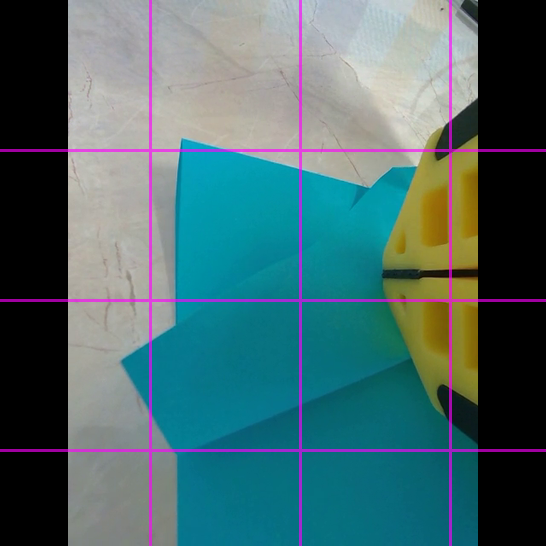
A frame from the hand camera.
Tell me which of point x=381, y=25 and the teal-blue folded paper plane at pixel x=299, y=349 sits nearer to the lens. The teal-blue folded paper plane at pixel x=299, y=349.
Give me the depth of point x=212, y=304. About 69 mm.
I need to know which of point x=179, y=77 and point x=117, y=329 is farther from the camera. Point x=179, y=77.
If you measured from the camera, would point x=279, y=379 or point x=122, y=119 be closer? Point x=279, y=379.
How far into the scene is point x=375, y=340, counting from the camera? About 77 mm.
